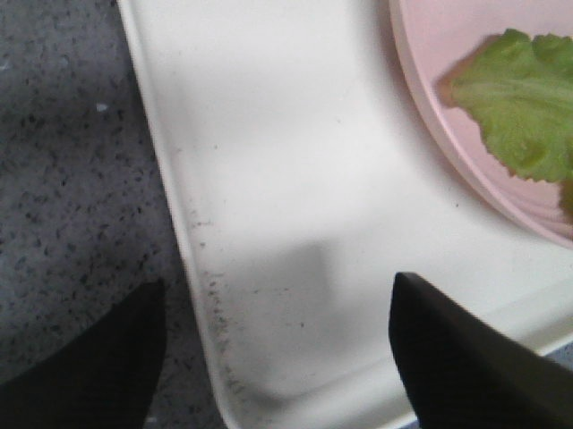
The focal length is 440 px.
Q: How far away from the viewer does pixel [289, 291] sit (inches)? A rough figure will do. Tell me briefly.
A: 6 inches or so.
Q: How far away from the viewer does pixel [51, 70] sit (inches)? A rough figure will do. Tell me briefly.
A: 6 inches or so.
Q: How far away from the viewer does pixel [146, 203] sit (inches)? A rough figure will do. Tell me briefly.
A: 6 inches or so.
Q: How far away from the viewer does pixel [235, 223] sit (inches)? A rough figure will do. Tell me briefly.
A: 6 inches or so.
Q: How far away from the viewer does pixel [46, 96] sit (inches)? A rough figure will do. Tell me briefly.
A: 6 inches or so.
Q: How far away from the viewer does pixel [184, 319] sit (inches)? A rough figure will do. Tell me briefly.
A: 6 inches or so.
Q: Give the depth of pixel [204, 281] relative to the camera. Measure in inches. A rough figure will do. Tell me briefly.
A: 6 inches.
Q: How far is pixel [46, 96] located from pixel [184, 319] (inches)? A rough figure will do. Tell me briefly.
A: Estimated: 3 inches.
